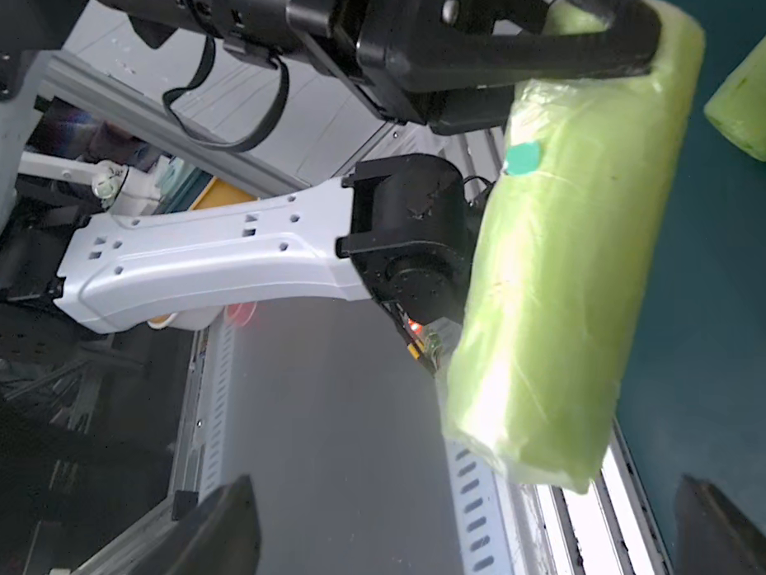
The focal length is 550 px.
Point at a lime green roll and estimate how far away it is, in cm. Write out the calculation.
Pixel: (570, 249)
Opposite edges: (484, 214), (652, 257)
Apparent span = √((652 − 484)² + (257 − 214)²) = 173 px
Real span ≈ 5.1 cm
Distance = focal length × real span / apparent span = 550 × 5.1 / 173 = 16.2 cm
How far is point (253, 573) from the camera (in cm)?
9.5
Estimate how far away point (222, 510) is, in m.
0.083
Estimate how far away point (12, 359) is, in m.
0.346
